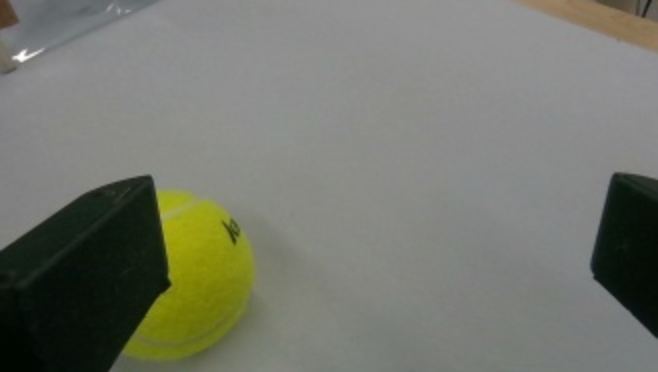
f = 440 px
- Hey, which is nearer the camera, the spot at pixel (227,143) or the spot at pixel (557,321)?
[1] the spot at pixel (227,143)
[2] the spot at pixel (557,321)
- 2
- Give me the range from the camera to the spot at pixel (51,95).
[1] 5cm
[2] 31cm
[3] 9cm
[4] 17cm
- 2
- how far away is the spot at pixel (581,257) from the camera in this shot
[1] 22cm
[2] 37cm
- 1
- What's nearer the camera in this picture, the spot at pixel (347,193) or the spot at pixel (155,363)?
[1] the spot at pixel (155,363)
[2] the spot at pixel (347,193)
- 1
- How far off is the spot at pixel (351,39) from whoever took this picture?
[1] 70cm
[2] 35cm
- 2
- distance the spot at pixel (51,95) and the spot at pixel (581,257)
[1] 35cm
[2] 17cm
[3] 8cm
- 1
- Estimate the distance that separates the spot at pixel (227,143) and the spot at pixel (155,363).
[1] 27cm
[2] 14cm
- 2
